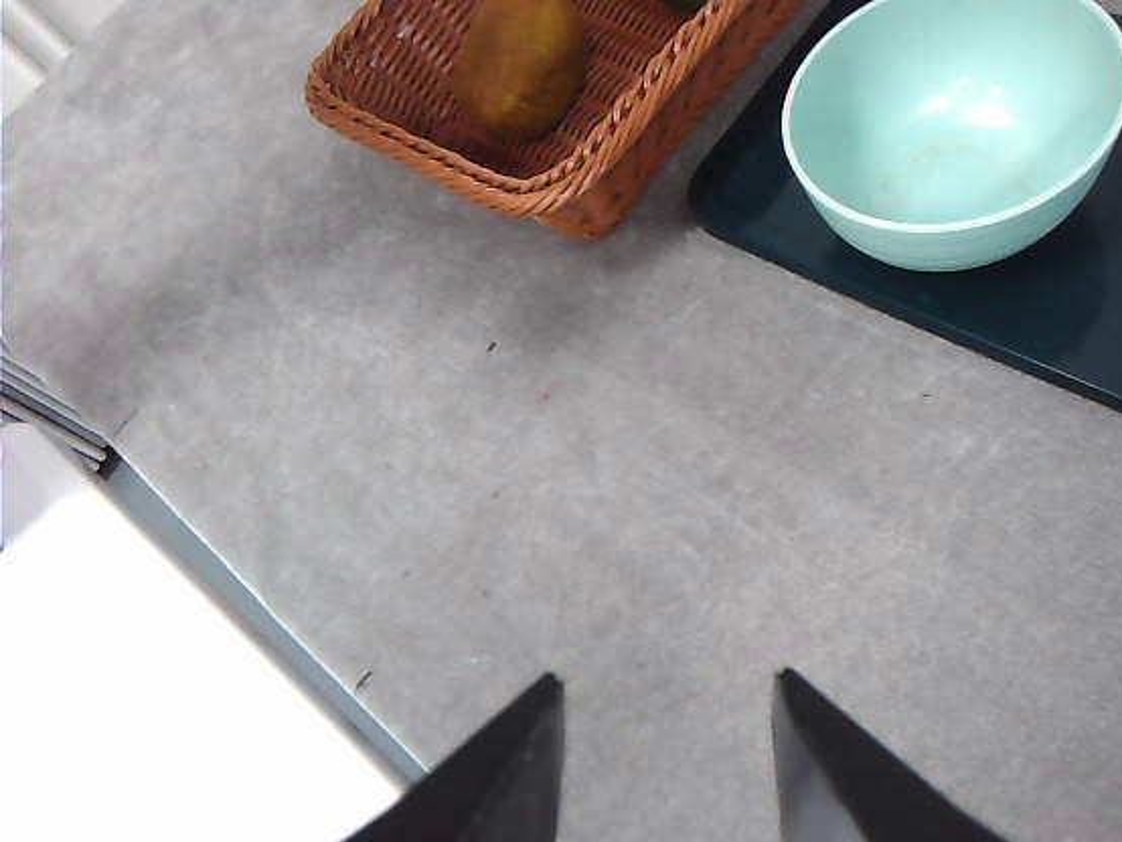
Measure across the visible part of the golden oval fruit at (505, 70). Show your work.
Actual size ≈ 6.3 cm
Opposite edges: (454, 70), (584, 70)
Size in pixels = 584 - 454 = 130 px
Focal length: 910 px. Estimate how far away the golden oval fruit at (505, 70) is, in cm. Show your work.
Distance from the camera = focal length × actual size / size in pixels = 910 × 6.3 / 130 = 44.1 cm
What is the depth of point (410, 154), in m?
0.411
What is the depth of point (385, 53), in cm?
47.6
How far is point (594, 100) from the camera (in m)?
0.468
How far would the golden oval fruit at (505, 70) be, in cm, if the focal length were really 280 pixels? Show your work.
Distance from the camera = focal length × actual size / size in pixels = 280 × 6.3 / 130 = 13.6 cm
